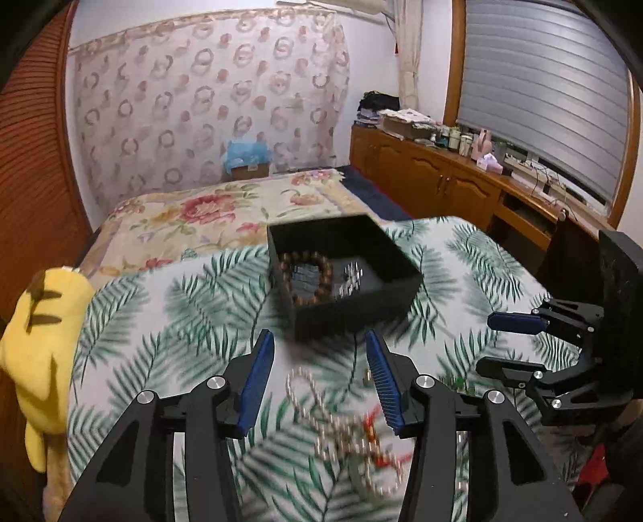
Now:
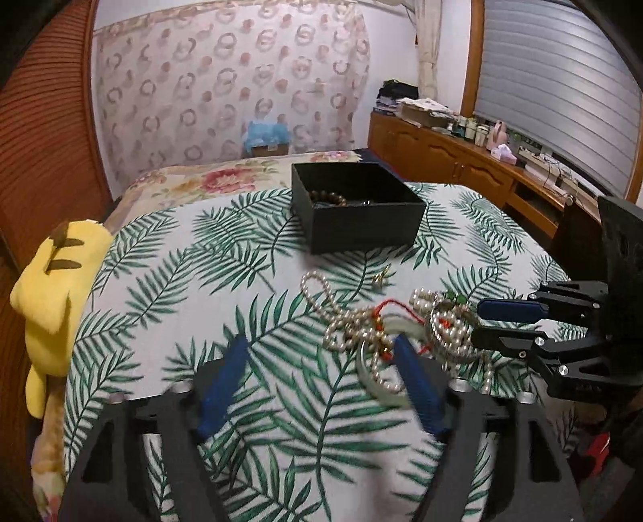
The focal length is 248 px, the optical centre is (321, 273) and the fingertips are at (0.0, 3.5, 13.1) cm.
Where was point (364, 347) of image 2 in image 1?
[357, 457]
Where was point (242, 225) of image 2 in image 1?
[217, 302]
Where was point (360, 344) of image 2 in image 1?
[352, 455]
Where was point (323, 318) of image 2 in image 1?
[312, 426]
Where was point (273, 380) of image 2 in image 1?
[269, 493]
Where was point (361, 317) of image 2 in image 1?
[352, 425]
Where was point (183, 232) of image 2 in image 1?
[155, 310]
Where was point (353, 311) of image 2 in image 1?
[344, 420]
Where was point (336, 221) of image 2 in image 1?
[320, 308]
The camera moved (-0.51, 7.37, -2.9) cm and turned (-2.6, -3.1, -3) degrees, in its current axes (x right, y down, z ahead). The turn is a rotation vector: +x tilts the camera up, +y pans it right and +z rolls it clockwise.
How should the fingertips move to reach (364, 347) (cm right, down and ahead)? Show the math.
In image 1: (357, 457)
Lens distortion: too large to triangulate
Estimated depth ≈ 17.5 cm
Right of the camera ≈ 3.2 cm
Down from the camera ≈ 5.5 cm
Offset = (right, down, depth) - fingertips = (3.2, 5.5, 17.5) - (0.0, 3.5, 13.1) = (3.2, 2.0, 4.4) cm
Between the fingers? no
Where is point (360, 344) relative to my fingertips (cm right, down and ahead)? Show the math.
In image 1: (352, 455)
Lens distortion: too large to triangulate
Estimated depth ≈ 17.6 cm
Right of the camera ≈ 2.9 cm
Down from the camera ≈ 5.2 cm
Offset = (right, down, depth) - fingertips = (2.9, 5.2, 17.6) - (0.0, 3.5, 13.1) = (2.9, 1.7, 4.5) cm
Between the fingers? no
